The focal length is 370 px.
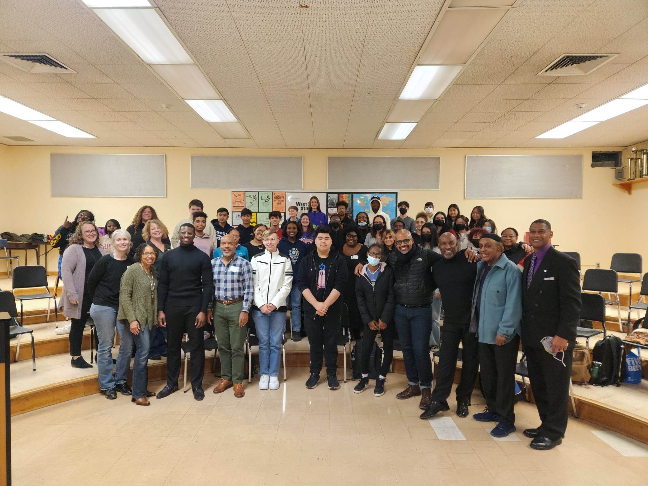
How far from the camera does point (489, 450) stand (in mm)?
2762

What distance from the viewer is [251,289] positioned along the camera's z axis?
12.6 ft

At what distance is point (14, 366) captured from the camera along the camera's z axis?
12.9 feet

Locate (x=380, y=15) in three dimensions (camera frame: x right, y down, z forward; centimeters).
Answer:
(48, -192, 316)

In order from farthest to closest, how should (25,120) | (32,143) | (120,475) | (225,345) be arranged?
(32,143) > (25,120) > (225,345) > (120,475)

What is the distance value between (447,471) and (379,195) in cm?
629

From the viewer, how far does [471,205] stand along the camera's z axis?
8172mm

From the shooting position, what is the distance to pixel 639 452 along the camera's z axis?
272cm

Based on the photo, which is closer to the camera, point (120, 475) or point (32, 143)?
point (120, 475)

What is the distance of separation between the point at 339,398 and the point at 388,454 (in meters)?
1.03

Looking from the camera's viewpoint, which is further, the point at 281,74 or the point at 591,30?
the point at 281,74

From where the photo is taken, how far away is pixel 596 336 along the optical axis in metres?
4.83

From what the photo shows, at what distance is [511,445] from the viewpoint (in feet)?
9.29

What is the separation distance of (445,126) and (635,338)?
13.7 ft

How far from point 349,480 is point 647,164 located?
8332mm

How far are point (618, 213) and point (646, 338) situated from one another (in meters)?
5.76

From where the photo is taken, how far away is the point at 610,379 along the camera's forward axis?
3.63 m

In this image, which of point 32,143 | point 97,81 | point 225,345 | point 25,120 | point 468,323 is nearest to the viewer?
point 468,323

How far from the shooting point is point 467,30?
337 cm

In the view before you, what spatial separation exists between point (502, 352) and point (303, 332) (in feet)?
8.17

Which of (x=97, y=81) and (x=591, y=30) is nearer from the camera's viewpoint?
(x=591, y=30)

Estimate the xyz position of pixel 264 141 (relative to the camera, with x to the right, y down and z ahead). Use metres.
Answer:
(-1.19, -2.04, 7.49)

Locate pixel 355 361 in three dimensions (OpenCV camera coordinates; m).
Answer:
(0.35, 1.32, 4.19)
